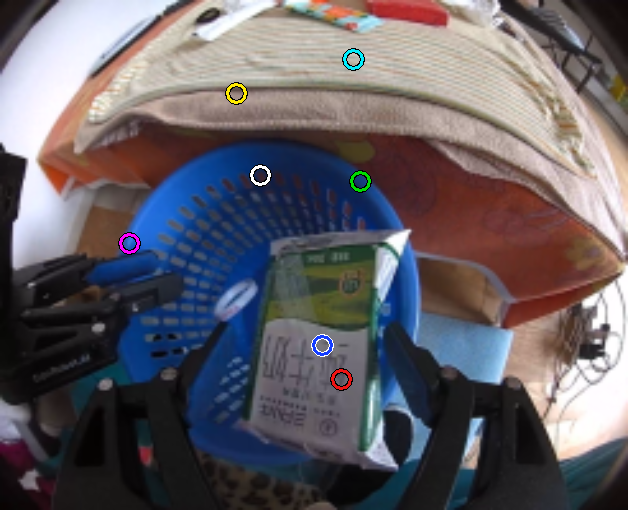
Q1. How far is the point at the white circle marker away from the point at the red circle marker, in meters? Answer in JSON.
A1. {"answer_m": 0.182}

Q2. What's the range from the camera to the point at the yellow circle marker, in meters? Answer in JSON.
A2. {"answer_m": 0.123}

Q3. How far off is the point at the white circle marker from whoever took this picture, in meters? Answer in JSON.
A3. {"answer_m": 0.208}

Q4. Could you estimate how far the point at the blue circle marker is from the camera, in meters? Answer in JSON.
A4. {"answer_m": 0.099}

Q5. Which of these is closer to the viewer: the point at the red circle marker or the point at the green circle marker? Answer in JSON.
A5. {"answer": "point at the red circle marker"}

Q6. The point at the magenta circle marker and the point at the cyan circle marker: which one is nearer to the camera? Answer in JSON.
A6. {"answer": "point at the cyan circle marker"}

